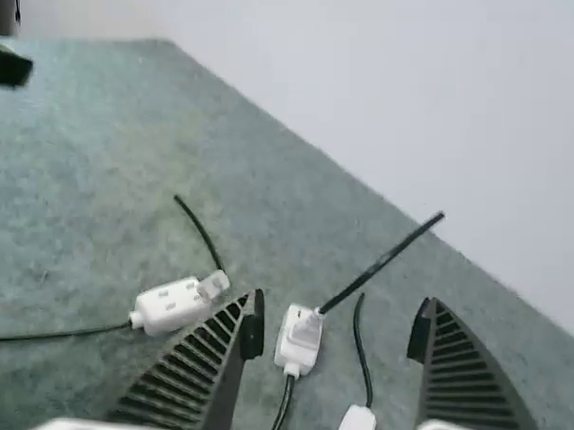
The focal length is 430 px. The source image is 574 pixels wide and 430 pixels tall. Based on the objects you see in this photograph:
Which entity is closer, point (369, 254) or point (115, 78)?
point (369, 254)

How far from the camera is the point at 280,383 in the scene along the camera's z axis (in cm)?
32.3

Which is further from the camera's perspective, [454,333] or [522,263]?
[522,263]

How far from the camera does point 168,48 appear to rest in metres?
0.805

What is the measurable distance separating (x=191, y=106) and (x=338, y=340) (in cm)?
44.5

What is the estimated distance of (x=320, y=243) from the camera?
19.16 inches

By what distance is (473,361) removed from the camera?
0.306ft

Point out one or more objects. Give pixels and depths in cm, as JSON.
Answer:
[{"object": "socket", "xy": [172, 302], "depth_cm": 32.9}]

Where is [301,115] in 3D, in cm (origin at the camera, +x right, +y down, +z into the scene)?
(2.1, -14.9, 64.4)

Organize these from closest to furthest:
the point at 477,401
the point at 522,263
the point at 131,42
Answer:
the point at 477,401 < the point at 522,263 < the point at 131,42

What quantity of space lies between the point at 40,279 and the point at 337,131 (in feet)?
1.363

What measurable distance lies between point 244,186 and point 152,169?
107mm

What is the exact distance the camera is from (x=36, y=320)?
0.304 m

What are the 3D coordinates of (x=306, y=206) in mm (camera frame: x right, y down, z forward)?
(25, -10, 539)

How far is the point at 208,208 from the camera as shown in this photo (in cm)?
47.0

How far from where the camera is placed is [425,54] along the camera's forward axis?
0.502 metres

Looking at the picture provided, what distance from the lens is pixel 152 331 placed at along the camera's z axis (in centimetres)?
31.2

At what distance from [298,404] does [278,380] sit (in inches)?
0.91
